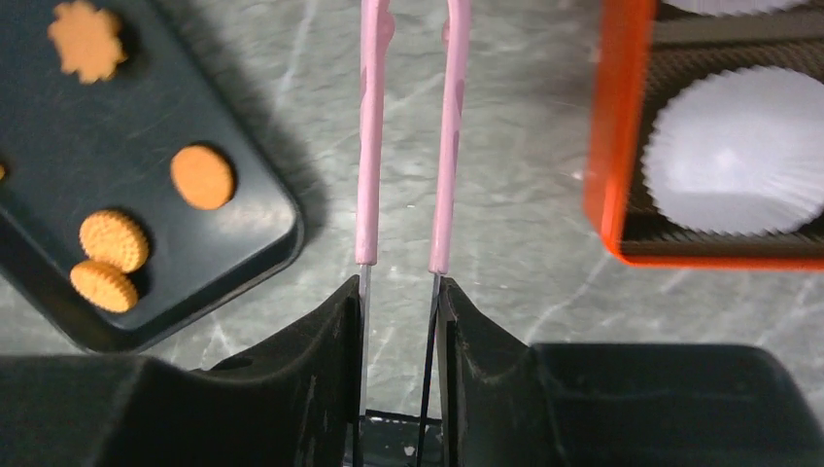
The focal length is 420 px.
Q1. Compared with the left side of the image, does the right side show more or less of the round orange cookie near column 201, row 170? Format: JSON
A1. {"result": "less"}

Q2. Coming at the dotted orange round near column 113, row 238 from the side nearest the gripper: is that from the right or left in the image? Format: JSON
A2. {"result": "right"}

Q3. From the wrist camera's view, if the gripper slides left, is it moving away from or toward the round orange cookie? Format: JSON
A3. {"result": "toward"}

